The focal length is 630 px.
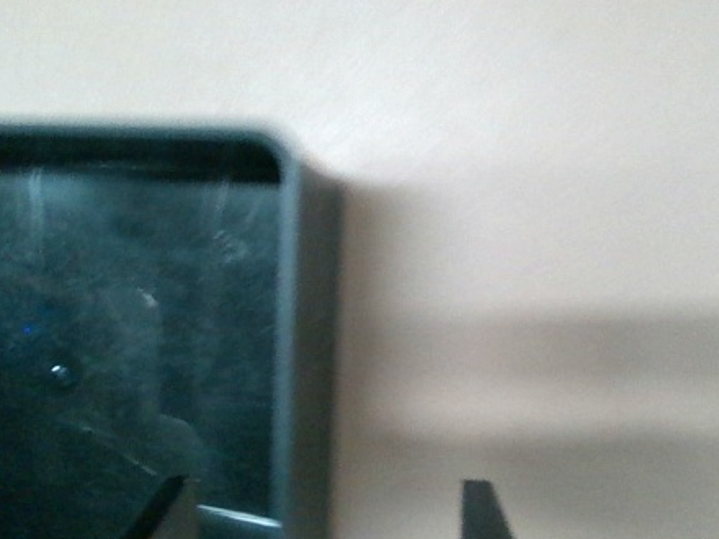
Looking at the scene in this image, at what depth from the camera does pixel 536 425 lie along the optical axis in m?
0.289

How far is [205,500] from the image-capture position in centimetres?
31.7

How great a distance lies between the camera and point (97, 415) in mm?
326

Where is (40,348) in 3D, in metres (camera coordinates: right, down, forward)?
(-0.166, 0.041, 0.331)

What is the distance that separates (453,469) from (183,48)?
0.243 meters

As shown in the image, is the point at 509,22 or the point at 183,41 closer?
the point at 509,22

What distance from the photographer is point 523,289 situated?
0.285 m

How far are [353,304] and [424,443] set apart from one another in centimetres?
7.5

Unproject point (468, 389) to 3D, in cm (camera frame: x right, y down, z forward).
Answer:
(5.1, 5.6, 29.5)

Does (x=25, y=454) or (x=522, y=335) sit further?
(x=25, y=454)

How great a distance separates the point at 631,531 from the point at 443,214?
0.554 ft

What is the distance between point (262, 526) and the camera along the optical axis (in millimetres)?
314

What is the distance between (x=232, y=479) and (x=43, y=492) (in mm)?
109

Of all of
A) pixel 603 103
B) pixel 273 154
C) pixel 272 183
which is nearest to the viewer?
pixel 273 154

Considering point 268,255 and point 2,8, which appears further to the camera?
point 2,8

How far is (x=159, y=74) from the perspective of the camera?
316mm

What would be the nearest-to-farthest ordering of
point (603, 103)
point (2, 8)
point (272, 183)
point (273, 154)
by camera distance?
point (273, 154) → point (603, 103) → point (272, 183) → point (2, 8)

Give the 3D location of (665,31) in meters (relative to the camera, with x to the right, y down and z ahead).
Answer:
(0.130, -0.101, 0.264)

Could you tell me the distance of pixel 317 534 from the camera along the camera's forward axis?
0.902ft

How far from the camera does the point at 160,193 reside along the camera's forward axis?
0.308m

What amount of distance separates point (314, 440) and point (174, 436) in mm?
94

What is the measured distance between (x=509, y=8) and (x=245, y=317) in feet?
0.607

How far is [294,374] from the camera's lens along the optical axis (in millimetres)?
213
